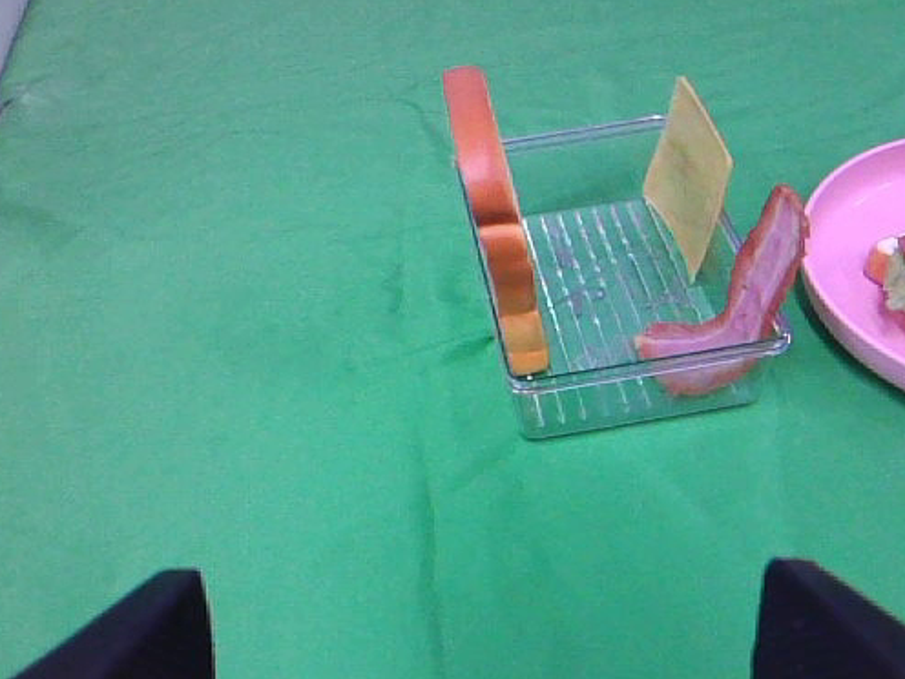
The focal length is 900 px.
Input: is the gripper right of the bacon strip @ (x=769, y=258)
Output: no
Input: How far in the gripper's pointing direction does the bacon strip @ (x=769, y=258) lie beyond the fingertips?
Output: approximately 0.316m
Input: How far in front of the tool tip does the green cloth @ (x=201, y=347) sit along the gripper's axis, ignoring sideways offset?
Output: approximately 0.382m
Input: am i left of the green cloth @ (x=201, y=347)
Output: no
